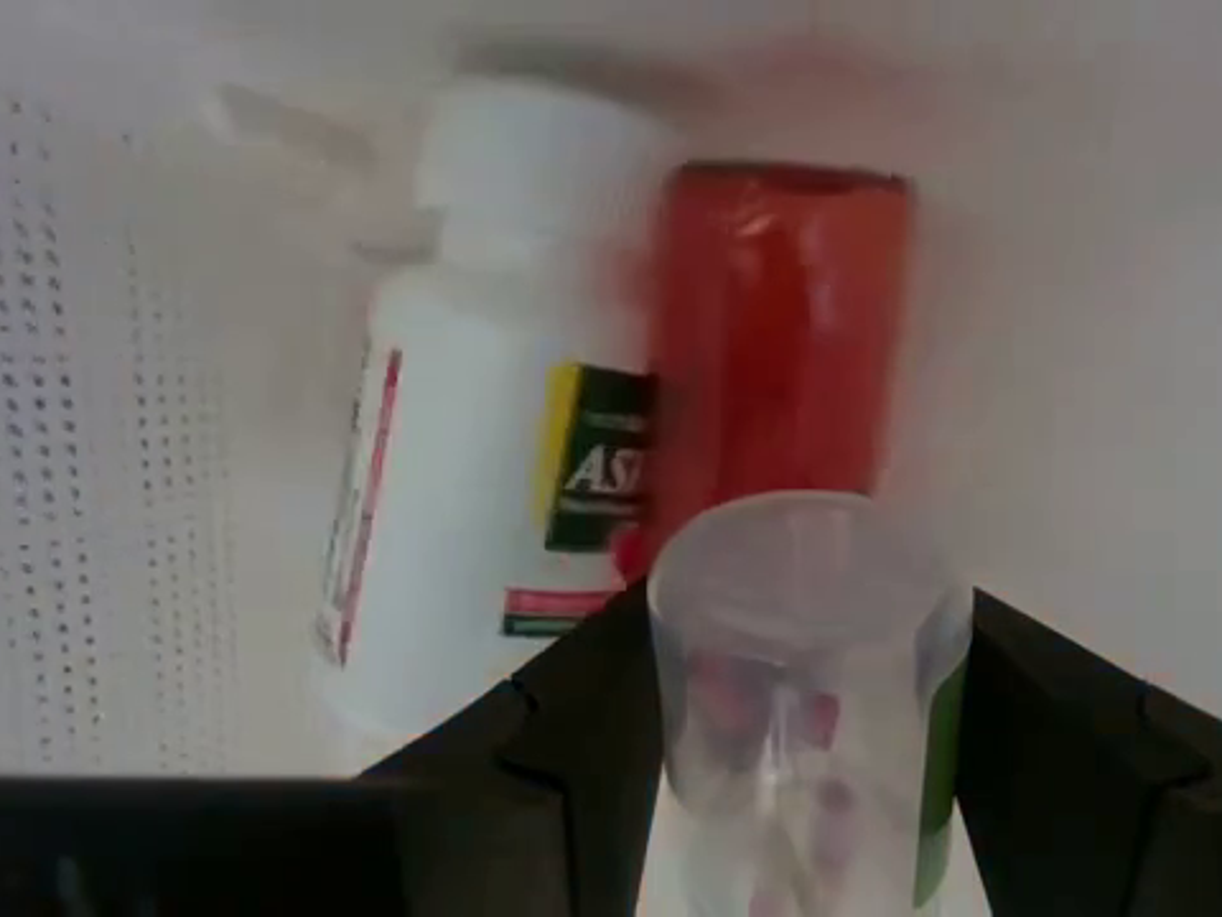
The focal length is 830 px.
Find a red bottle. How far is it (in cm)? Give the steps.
Pixel: (780, 243)
Edges: (653, 361), (890, 372)
Span in the image = sqrt((890 - 653)^2 + (372 - 361)^2) = 237 px
Physical span: about 4.0 cm
Depth = focal length * physical span / span in the image = 830 * 4.0 / 237 = 14.0 cm
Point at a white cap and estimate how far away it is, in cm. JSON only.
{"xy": [571, 151], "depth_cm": 14.3}
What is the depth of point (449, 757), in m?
0.060
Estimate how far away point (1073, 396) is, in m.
0.138
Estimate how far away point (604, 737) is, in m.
0.069
